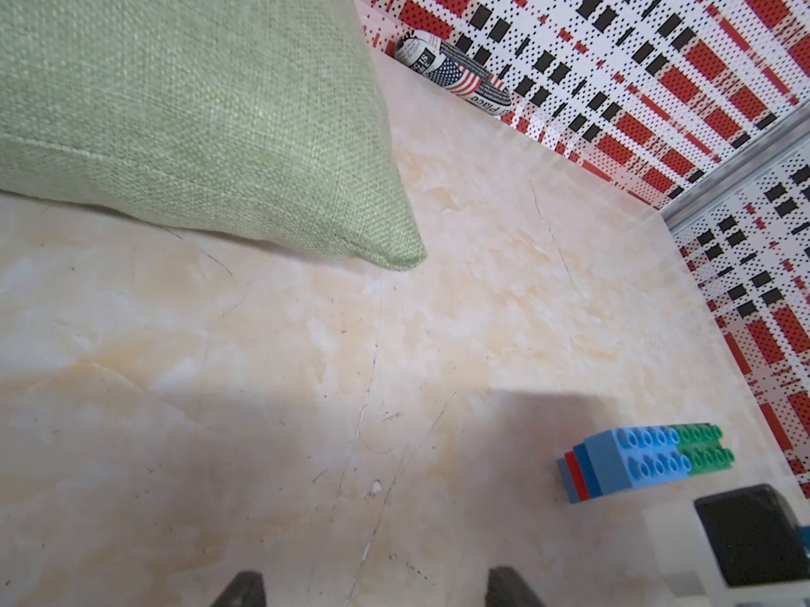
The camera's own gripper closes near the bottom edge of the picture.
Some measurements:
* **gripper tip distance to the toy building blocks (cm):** 22
